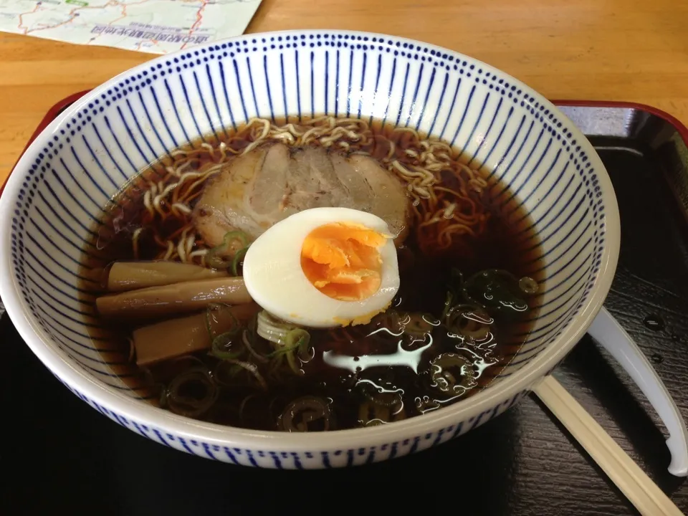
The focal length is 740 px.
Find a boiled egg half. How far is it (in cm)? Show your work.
Position in the image: (324, 268)
Endpoints: (244, 274), (395, 262)
Apparent size = √((395 − 244)² + (274 − 262)²) = 151 px
Actual size ≈ 4.9 cm
Distance from the camera = focal length × actual size ÷ apparent size = 740 × 4.9 ÷ 151 = 24.0 cm
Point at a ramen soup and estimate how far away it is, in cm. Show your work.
Position in the image: (311, 277)
Endpoints: (82, 288), (540, 270)
Apparent size = √((540 − 82)² + (288 − 270)²) = 458 px
Actual size ≈ 15.1 cm
Distance from the camera = focal length × actual size ÷ apparent size = 740 × 15.1 ÷ 458 = 24.4 cm
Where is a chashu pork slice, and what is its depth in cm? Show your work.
Position in the image: (297, 190)
Endpoints: (200, 196), (400, 183)
Apparent size = √((400 − 200)² + (196 − 183)²) = 200 px
Actual size ≈ 7.6 cm
Distance from the camera = focal length × actual size ÷ apparent size = 740 × 7.6 ÷ 200 = 28.1 cm
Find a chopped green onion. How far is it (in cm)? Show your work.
Position in the image: (191, 398)
Endpoints: (167, 405), (213, 381)
Apparent size = √((213 − 167)² + (405 − 381)²) = 52 px
Actual size ≈ 1.6 cm
Distance from the camera = focal length × actual size ÷ apparent size = 740 × 1.6 ÷ 52 = 22.8 cm
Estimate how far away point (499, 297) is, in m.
0.24
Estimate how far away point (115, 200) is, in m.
0.27
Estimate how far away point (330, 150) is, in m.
0.29
